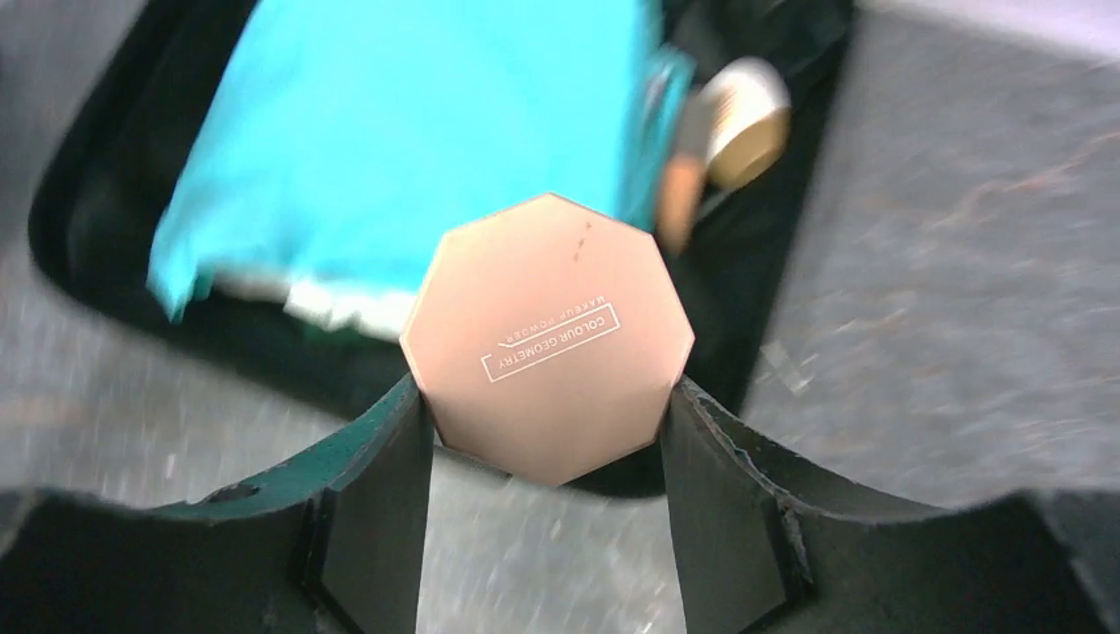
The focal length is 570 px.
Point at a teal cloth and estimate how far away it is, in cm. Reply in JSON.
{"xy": [406, 115], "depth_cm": 33.2}
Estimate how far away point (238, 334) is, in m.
0.314
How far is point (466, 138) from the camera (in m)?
0.329
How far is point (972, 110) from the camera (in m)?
0.433
